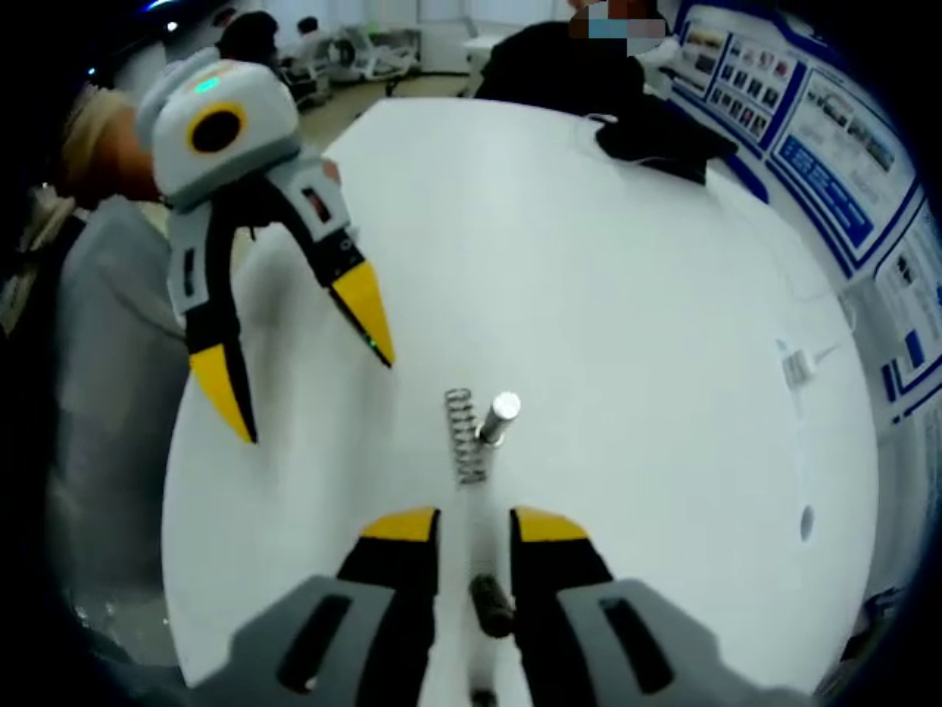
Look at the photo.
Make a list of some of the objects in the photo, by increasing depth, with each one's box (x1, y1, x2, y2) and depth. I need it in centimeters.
black cylindrical part: [470, 574, 514, 639]; 9.1 cm
silver metal pin: [477, 392, 521, 446]; 12.0 cm
metal spring: [445, 389, 486, 485]; 17.4 cm

